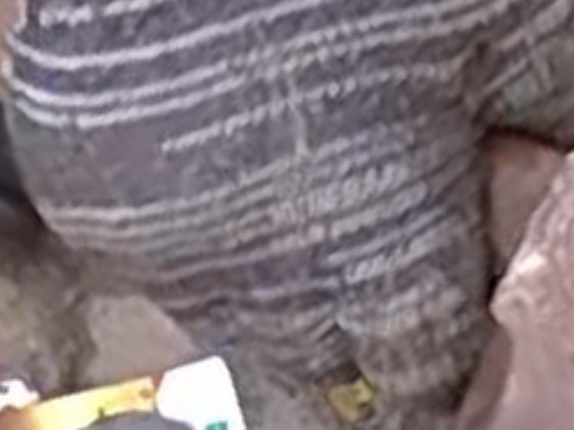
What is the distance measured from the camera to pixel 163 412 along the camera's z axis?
789 mm

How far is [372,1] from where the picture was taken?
30.0cm

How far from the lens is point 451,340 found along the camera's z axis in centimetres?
30.4

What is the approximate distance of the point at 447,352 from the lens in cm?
30.4

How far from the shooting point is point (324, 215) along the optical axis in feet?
0.961

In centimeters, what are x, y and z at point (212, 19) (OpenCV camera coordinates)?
(-1.3, -3.3, 30.2)

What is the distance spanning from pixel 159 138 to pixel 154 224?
0.016 m

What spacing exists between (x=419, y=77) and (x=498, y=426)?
2.35 inches

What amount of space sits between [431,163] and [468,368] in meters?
0.036

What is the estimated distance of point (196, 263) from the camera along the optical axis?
0.313 meters

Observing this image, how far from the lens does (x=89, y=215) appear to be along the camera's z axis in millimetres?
322

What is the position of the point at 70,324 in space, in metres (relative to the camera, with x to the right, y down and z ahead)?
(-0.099, 0.050, 0.810)

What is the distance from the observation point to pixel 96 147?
317mm

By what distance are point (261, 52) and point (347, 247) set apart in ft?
0.117

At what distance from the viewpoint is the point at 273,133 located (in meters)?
0.293

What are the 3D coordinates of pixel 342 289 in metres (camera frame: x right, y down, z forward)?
(0.009, 0.013, 0.301)

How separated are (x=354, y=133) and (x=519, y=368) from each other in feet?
0.155
